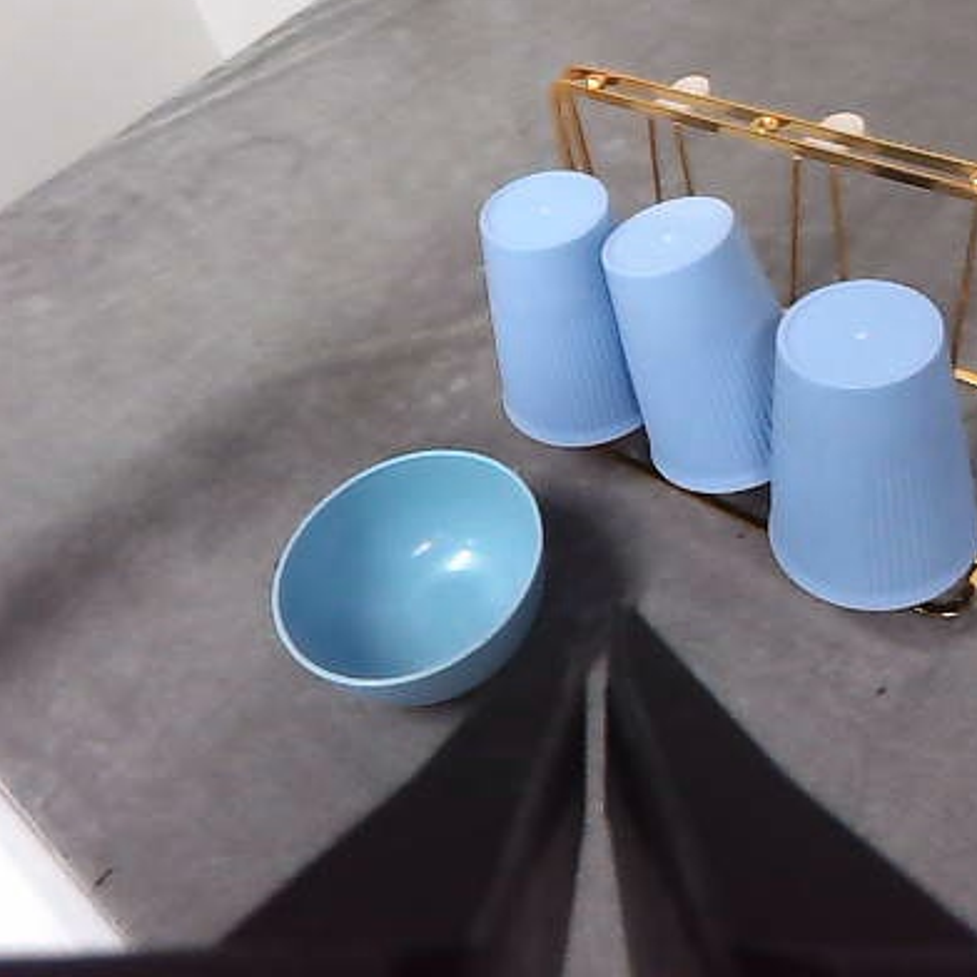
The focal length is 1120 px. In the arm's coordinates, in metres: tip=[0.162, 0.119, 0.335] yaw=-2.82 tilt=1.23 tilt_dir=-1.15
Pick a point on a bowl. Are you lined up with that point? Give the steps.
Bowl: pixel (407, 584)
Spot straight below the gripper: below the image
Offset right in the image ≈ -0.166 m
Offset up in the image ≈ 0.260 m
Image right, in the arm's axes = (cos(yaw), sin(yaw)) = (cos(-2.82), sin(-2.82)) = (-0.949, -0.316)
Image up, in the arm's axes = (-sin(yaw), cos(yaw)) = (0.316, -0.949)
Move = offset right × image right + offset up × image up = -0.166 × (-0.949, -0.316) + 0.260 × (0.316, -0.949) = (0.240, -0.194) m
New position = tip + move = (0.162, 0.119) + (0.240, -0.194) = (0.402, -0.075) m
Length of the move = √(0.240² + (-0.194)²) = 0.309 m
Lined up (within 0.02 m)? 0.309 ≥ 0.02, so no
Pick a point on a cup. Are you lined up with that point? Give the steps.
Cup: pixel (873, 484)
Spot straight below the gripper: below the image
Offset right in the image ≈ 0.049 m
Offset up in the image ≈ 0.197 m
Image right, in the arm's axes = (cos(yaw), sin(yaw)) = (cos(-2.82), sin(-2.82)) = (-0.949, -0.316)
Image up, in the arm's axes = (-sin(yaw), cos(yaw)) = (0.316, -0.949)
Move = offset right × image right + offset up × image up = 0.049 × (-0.949, -0.316) + 0.197 × (0.316, -0.949) = (0.016, -0.202) m
New position = tip + move = (0.162, 0.119) + (0.016, -0.202) = (0.178, -0.083) m
Length of the move = √(0.016² + (-0.202)²) = 0.203 m
Lined up (within 0.02 m)? 0.203 ≥ 0.02, so no
